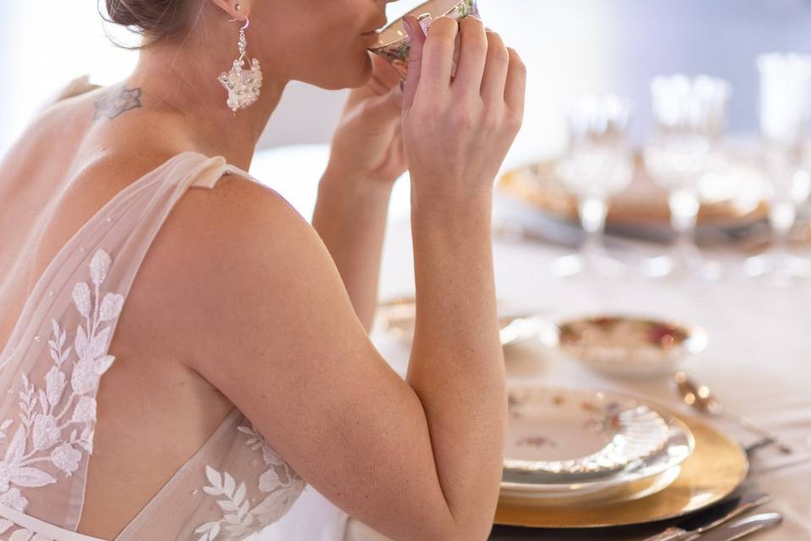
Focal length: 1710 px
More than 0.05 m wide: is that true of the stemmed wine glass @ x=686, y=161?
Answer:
yes
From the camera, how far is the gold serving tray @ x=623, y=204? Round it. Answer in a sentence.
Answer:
The gold serving tray @ x=623, y=204 is at a depth of 2.1 m.
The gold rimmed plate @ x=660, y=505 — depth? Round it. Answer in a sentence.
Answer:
The gold rimmed plate @ x=660, y=505 appears at a camera distance of 1.3 m.
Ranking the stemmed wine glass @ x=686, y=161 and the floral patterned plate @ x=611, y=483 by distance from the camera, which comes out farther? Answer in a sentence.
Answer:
Depth comparison of the stemmed wine glass @ x=686, y=161 and the floral patterned plate @ x=611, y=483: the farther is the stemmed wine glass.
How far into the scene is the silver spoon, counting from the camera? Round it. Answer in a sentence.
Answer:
Relative to the camera, the silver spoon sits at a depth of 1.5 m.
